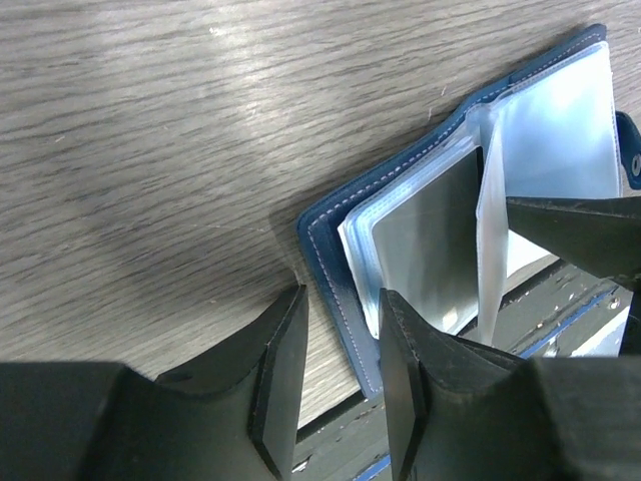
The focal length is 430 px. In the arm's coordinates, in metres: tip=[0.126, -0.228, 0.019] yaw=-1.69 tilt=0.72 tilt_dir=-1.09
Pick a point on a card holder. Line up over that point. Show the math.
Card holder: pixel (459, 139)
Where the gripper would land: (333, 290)
Error right in the image ≈ 0.056 m
Error up in the image ≈ 0.045 m
Image right, in the arm's axes = (cos(yaw), sin(yaw)) = (cos(-1.69), sin(-1.69)) = (-0.119, -0.993)
Image up, in the arm's axes = (-sin(yaw), cos(yaw)) = (0.993, -0.119)
Move = error right · image right + error up · image up = 0.056 · (-0.119, -0.993) + 0.045 · (0.993, -0.119) = (0.038, -0.061) m
Goal = tip + move = (0.126, -0.228) + (0.038, -0.061) = (0.164, -0.289) m
Length of the move = √(0.038² + (-0.061)²) = 0.072 m
Lined up already (within 0.02 m)? 0.072 ≥ 0.02, so no
